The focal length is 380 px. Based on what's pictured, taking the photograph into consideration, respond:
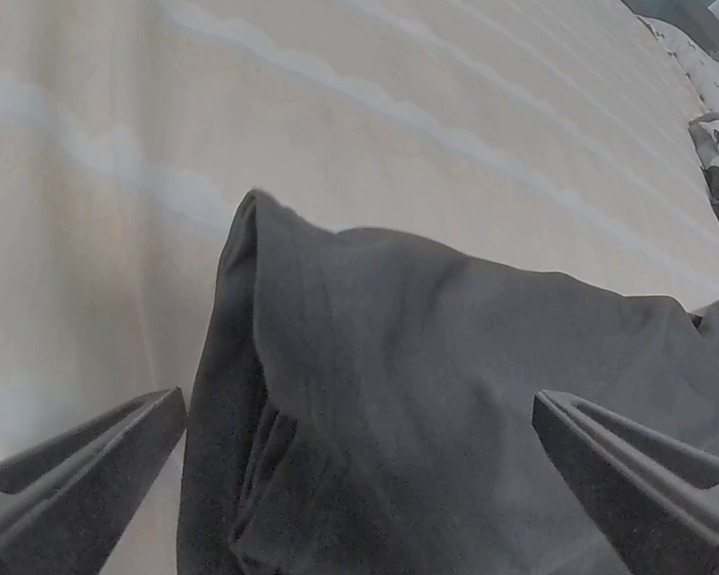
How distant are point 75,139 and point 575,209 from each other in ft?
0.820

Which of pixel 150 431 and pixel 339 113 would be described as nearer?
pixel 150 431

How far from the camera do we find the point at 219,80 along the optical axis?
12.1cm

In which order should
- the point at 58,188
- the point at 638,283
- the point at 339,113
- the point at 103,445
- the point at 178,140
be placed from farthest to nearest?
1. the point at 638,283
2. the point at 339,113
3. the point at 178,140
4. the point at 58,188
5. the point at 103,445

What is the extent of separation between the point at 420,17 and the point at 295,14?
0.314 feet

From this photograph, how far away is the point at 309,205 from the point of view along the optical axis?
0.125 metres

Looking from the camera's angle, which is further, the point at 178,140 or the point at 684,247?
the point at 684,247

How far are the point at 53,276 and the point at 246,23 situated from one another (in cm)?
12.7

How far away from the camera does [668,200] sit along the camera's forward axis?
0.319m

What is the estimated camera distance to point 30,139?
3.29 inches

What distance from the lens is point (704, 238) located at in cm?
35.5

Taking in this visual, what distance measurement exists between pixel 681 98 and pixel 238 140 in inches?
40.02

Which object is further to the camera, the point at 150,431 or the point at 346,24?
the point at 346,24

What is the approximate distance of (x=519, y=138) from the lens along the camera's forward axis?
0.672 ft

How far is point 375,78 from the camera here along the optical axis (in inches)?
6.33

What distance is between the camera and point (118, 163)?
97 millimetres

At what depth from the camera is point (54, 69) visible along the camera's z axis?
0.298 feet

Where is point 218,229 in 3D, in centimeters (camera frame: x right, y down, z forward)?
(-4.2, -1.6, 10.8)

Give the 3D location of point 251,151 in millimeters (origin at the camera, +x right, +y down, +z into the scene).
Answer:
(-37, -46, 120)

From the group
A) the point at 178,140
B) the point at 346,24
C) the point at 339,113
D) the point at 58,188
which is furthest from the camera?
the point at 346,24

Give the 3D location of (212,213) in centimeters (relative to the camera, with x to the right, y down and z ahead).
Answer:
(-4.4, -2.1, 10.8)

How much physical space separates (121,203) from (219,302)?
4.0 cm

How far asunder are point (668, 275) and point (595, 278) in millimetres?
132
